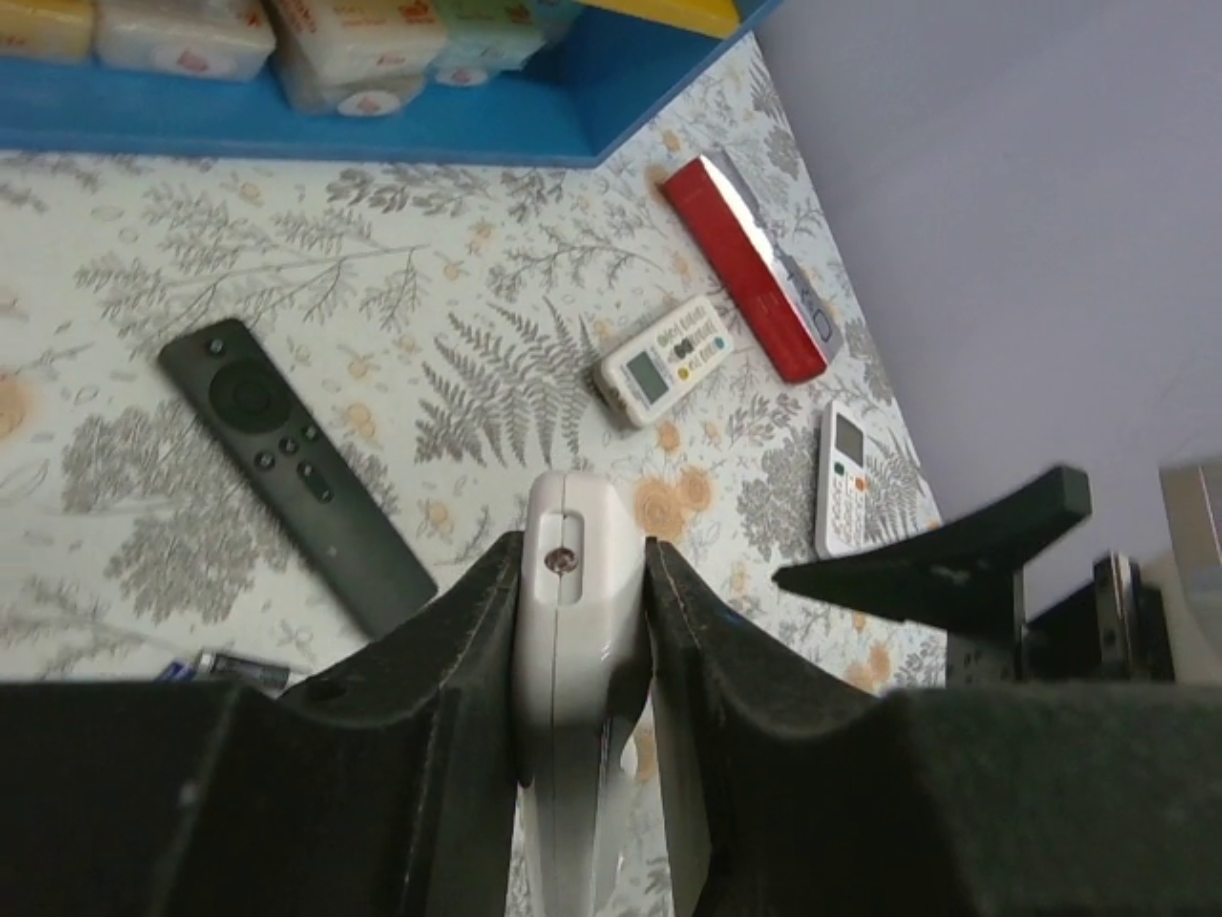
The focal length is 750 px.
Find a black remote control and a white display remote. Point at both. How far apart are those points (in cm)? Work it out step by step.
Black remote control: pixel (218, 363), depth: about 30.5 cm
White display remote: pixel (642, 381), depth: about 45.7 cm
Gap in the image plane: about 18.3 cm
Depth gap = 45.7 - 30.5 = 15.2 cm
Distance = sqrt(gap in the image plane^2 + depth gap^2) = sqrt(18.3^2 + 15.2^2) = 23.8 cm
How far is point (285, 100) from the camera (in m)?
0.362
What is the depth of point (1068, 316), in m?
0.652
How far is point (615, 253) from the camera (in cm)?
51.2
